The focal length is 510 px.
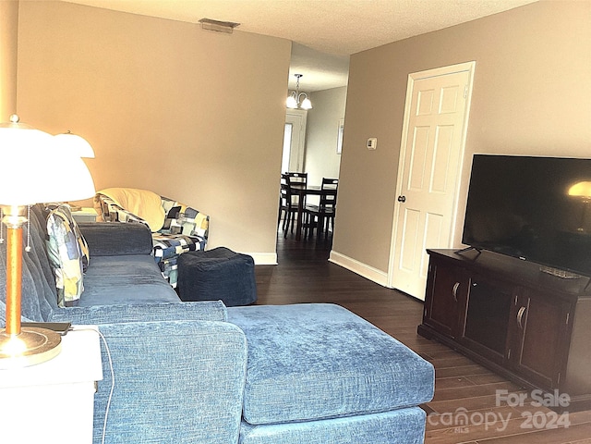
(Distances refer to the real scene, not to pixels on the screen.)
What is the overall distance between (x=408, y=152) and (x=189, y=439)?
3846 mm

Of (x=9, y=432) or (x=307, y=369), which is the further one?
(x=307, y=369)

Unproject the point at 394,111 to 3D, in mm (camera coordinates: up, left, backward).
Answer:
(1099, -989, -5090)

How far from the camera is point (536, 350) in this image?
2.84 metres

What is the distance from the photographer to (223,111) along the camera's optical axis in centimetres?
539

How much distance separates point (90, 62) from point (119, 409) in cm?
423

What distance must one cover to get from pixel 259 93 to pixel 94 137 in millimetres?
1742

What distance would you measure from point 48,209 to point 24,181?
6.52ft

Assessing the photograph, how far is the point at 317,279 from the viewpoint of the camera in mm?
5168

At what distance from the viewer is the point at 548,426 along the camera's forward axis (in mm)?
2529

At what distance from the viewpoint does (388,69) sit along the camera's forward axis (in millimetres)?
5203

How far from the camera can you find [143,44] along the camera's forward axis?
197 inches

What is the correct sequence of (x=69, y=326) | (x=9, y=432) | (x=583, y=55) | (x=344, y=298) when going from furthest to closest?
(x=344, y=298) > (x=583, y=55) > (x=69, y=326) > (x=9, y=432)

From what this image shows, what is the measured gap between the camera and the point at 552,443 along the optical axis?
2.38 meters

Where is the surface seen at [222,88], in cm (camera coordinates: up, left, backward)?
(140, 77, -535)

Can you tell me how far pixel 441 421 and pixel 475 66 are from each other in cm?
281

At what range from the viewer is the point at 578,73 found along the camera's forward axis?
3213 millimetres

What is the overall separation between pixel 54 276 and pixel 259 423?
120 cm

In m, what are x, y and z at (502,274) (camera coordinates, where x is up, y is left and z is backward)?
(-0.31, -1.24, -3.05)

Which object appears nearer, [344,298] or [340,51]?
[344,298]

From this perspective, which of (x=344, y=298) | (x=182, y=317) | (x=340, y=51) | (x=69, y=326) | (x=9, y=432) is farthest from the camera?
(x=340, y=51)

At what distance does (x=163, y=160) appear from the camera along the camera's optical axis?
5.23 m

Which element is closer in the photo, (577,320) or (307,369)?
(307,369)
